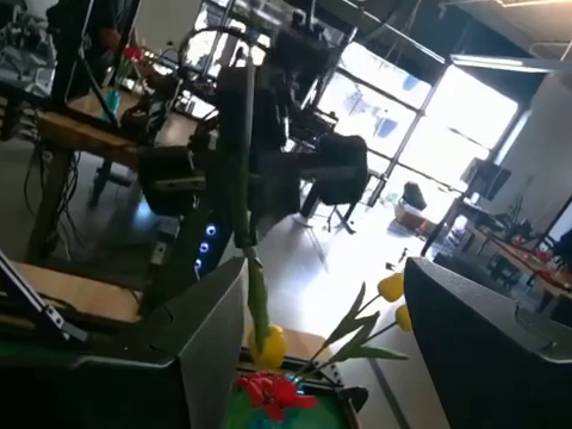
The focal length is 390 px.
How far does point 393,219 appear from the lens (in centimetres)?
485.8

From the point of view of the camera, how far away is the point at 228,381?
84 mm

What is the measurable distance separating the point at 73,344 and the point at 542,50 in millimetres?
5516

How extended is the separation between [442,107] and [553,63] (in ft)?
5.17

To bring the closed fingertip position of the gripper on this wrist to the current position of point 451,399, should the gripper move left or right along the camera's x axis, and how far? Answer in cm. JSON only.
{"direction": "right", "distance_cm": 2.1}

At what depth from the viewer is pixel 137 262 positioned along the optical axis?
6.690ft

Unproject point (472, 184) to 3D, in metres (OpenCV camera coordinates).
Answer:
(1.938, -0.316, 3.954)

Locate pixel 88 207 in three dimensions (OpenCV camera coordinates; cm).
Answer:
(-116.4, -3.9, 232.7)

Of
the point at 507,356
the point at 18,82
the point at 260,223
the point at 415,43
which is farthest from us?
the point at 415,43

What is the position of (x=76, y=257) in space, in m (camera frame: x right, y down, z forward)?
(-0.987, 0.205, 1.863)

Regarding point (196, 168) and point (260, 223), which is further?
point (196, 168)

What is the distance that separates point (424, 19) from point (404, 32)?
0.919 ft

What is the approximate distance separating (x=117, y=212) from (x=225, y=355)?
2563 mm

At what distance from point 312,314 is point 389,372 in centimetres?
60.6

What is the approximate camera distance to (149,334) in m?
0.07

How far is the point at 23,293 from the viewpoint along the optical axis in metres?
0.54

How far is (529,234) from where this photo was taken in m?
3.57

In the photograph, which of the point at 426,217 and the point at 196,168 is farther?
the point at 426,217

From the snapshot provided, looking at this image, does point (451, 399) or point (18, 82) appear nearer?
point (451, 399)

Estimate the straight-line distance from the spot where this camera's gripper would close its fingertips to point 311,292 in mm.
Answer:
2858

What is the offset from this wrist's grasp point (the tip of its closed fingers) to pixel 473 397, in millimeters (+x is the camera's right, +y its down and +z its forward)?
(22, 18, -34)

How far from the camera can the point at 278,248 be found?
3355mm

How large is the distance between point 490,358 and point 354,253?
4007 millimetres

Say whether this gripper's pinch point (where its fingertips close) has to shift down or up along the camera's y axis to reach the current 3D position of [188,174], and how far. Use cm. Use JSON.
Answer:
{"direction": "up", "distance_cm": 5.1}

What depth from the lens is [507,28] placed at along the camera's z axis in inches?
172.93

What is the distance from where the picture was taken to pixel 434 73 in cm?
471.1

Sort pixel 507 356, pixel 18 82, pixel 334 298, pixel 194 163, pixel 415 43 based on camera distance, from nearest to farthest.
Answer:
pixel 507 356
pixel 194 163
pixel 18 82
pixel 334 298
pixel 415 43
